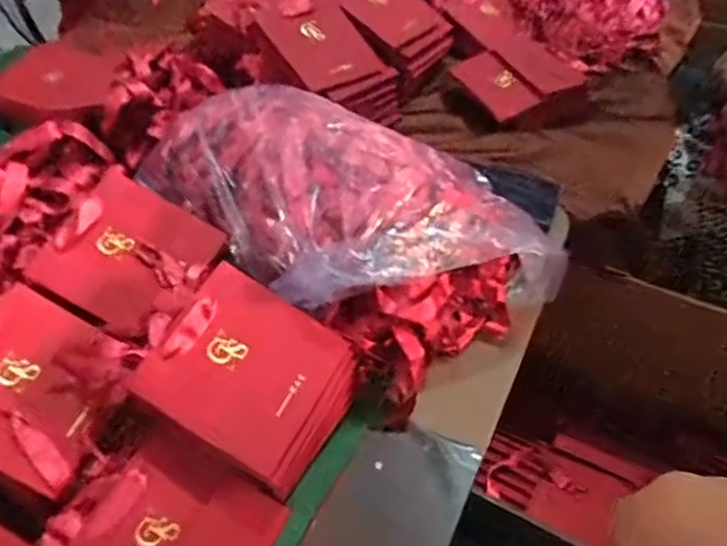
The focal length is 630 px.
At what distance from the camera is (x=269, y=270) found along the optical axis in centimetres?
61.6

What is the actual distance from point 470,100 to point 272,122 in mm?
341

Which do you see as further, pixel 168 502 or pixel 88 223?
pixel 88 223

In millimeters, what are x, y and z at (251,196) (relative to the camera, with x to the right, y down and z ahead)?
(-117, -79, 650)

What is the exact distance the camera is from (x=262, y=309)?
556 mm

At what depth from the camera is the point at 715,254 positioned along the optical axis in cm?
87.8

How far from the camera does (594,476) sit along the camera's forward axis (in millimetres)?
892

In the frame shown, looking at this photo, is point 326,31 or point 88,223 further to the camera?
point 326,31

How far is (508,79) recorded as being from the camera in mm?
868

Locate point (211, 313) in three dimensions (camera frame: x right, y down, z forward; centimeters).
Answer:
(-13.2, 3.5, 54.2)

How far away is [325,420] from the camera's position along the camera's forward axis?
0.572m

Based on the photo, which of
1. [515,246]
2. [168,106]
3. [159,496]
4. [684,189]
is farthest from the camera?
[684,189]

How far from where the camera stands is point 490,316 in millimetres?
665

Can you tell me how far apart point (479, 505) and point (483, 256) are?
0.259 metres

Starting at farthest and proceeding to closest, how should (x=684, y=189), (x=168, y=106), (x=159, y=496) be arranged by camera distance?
(x=684, y=189), (x=168, y=106), (x=159, y=496)

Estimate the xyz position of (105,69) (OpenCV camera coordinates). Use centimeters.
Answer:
(-37.7, -29.7, 91.7)

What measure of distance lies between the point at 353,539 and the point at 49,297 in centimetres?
35.7

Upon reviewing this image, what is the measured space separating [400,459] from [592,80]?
0.649 m

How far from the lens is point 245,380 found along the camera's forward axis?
21.32 inches

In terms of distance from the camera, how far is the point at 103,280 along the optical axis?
59.8 centimetres

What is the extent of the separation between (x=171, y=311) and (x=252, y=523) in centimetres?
19.7

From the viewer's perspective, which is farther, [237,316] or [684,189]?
[684,189]

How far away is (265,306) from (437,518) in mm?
251
